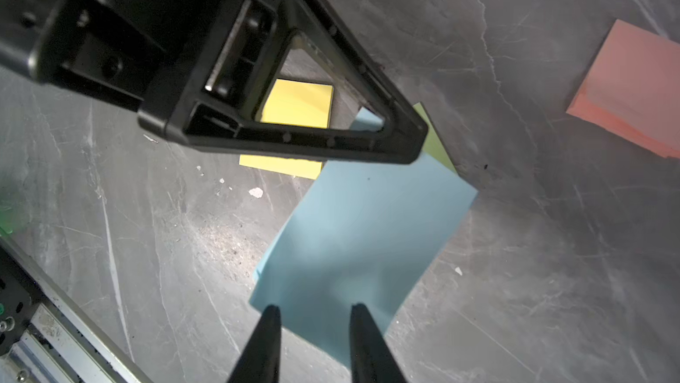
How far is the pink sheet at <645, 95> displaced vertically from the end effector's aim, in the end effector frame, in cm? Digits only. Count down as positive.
-2.9
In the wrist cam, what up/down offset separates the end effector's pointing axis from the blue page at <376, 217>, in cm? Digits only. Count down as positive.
-2.4
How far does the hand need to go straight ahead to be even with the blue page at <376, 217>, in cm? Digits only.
1.9
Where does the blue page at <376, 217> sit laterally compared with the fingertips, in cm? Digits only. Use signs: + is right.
2.3
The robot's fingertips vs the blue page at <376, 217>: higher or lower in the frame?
lower
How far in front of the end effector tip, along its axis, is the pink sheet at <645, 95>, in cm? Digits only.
14.3
